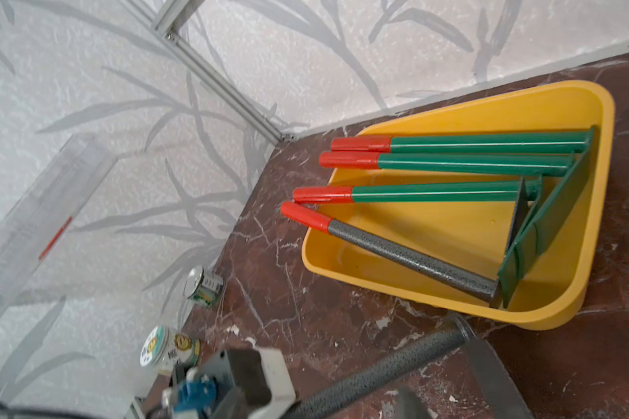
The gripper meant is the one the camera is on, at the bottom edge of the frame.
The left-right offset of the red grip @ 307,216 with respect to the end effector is two centimetres to the left.
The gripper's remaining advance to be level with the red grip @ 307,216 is thirty-eight centimetres.
